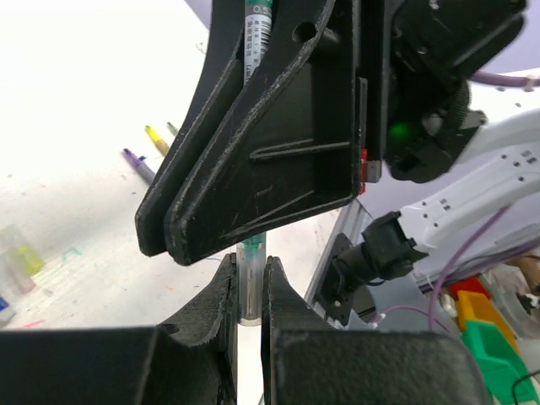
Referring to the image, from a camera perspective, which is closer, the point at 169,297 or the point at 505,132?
the point at 505,132

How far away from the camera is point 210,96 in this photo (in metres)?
0.108

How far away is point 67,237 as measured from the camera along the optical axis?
279 millimetres

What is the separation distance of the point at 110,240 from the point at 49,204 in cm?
5.8

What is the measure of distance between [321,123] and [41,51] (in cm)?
39.1

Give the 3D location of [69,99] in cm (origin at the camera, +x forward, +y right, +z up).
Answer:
(35.5, -22.5, 11.6)

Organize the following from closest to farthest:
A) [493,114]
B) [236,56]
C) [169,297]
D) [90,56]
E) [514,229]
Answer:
[236,56] < [493,114] < [169,297] < [90,56] < [514,229]

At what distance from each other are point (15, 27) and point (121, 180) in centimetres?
20.3

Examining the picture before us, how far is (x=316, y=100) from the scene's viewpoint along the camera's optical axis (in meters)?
0.124

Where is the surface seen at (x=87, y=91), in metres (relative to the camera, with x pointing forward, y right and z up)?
(0.379, -0.219, 0.132)

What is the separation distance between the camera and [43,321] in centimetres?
23.6

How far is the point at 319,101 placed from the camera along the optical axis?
124 millimetres

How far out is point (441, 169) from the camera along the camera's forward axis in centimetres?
23.6

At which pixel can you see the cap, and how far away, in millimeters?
[250, 297], 124 millimeters

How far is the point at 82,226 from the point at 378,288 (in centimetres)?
55.0

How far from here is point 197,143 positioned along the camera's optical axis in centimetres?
9.8

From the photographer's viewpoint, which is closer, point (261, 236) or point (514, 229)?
point (261, 236)

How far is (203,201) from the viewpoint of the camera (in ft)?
0.277
